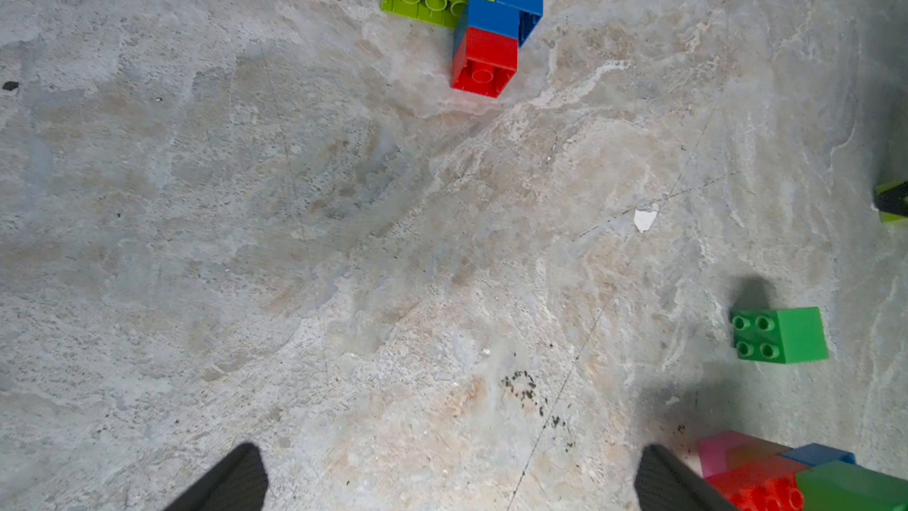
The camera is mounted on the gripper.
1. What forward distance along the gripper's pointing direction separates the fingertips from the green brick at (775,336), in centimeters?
13.7cm more.
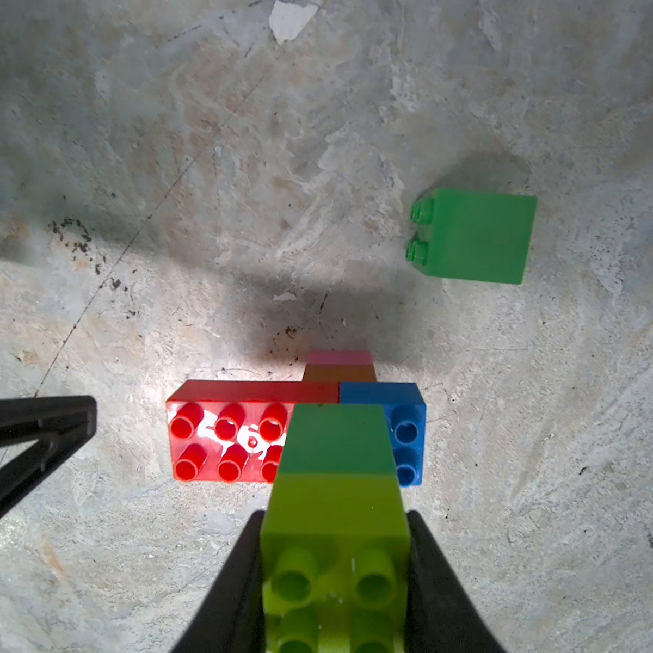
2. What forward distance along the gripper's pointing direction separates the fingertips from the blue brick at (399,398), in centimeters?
4.7cm more.
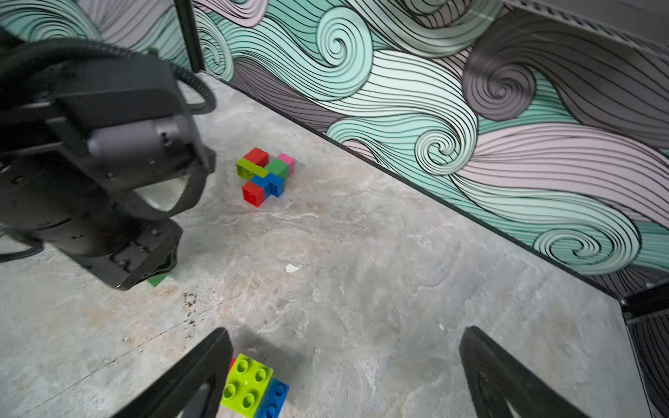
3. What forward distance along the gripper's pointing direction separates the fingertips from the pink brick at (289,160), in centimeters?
40.9cm more.
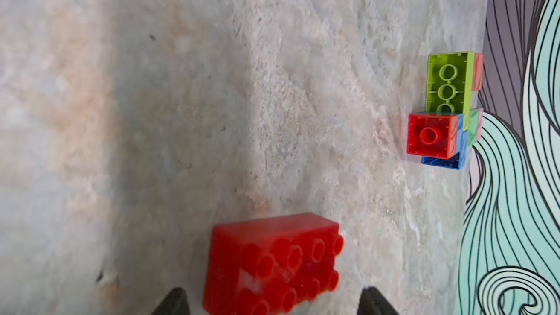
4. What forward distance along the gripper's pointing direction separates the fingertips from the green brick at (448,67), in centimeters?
19.5cm more.
